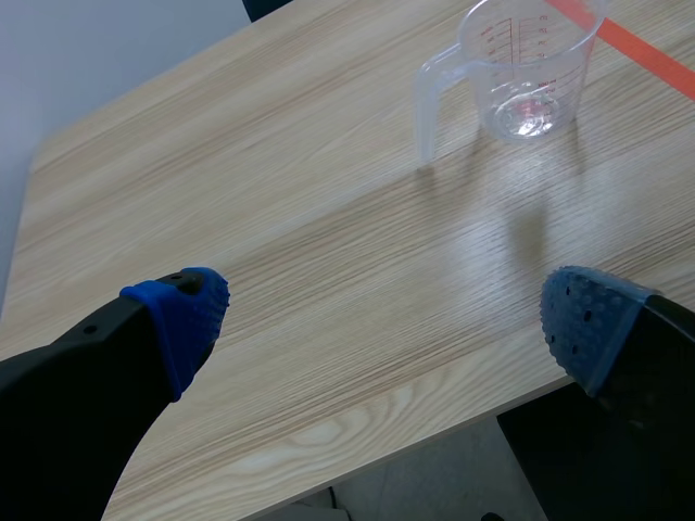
What's the depth to the surface at (100, 81) (m)? Roughly is fine. Return JSON. Answer: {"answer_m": 0.68}
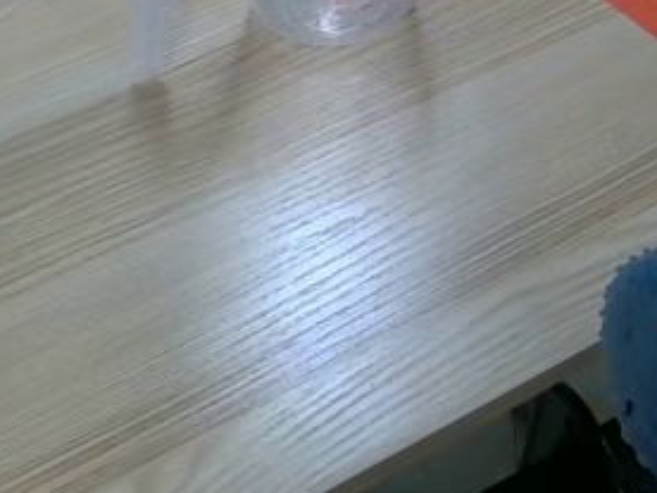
What's the depth to the surface at (105, 484) (m)? Roughly is fine. Return JSON. Answer: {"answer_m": 0.29}
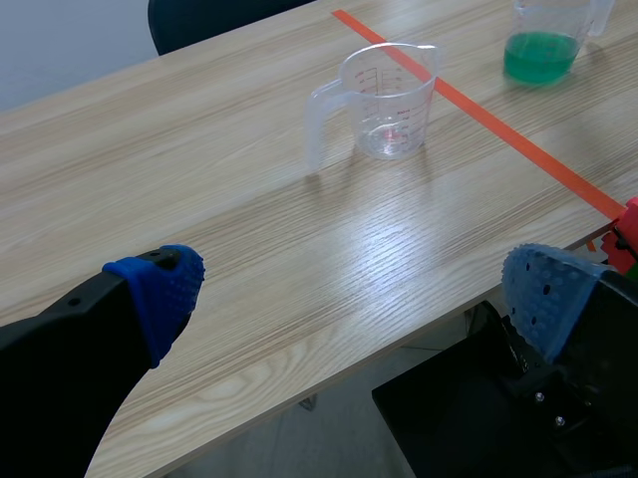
What's the depth to the surface at (309, 418) (m)? Roughly is fine. Return JSON. Answer: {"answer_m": 0.97}
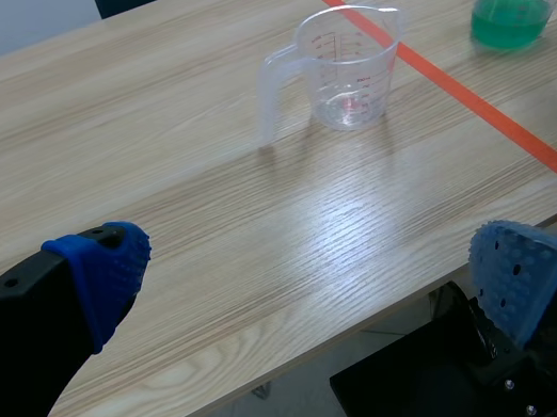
What's the depth to the surface at (144, 367) (m)? Roughly is fine. Return JSON. Answer: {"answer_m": 0.29}
